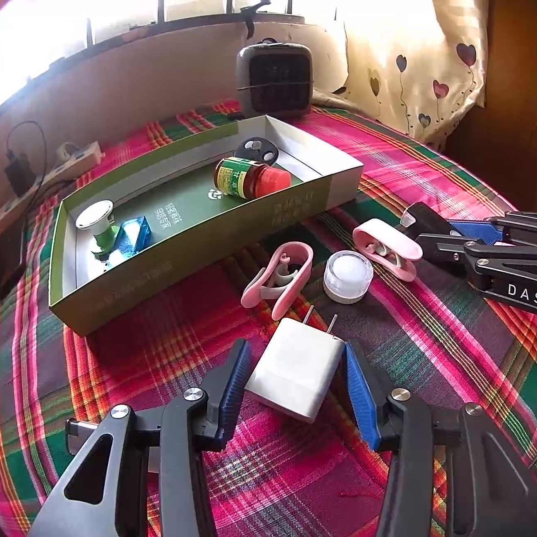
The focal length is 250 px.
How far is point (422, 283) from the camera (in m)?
0.159
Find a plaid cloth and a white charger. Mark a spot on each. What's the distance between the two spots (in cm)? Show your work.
Plaid cloth: at (286, 476), depth ≈ 9.0 cm
White charger: at (291, 377), depth ≈ 9.9 cm
Gap across the image ≈ 4.8 cm
Depth gap = 9.9 - 9.0 = 0.9 cm
Distance = sqrt(gap across the image^2 + depth gap^2) = sqrt(4.8^2 + 0.9^2) = 4.9 cm
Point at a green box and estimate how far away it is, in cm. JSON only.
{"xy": [208, 226], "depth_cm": 13.5}
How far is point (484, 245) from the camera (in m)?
0.119
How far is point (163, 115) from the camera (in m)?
0.376
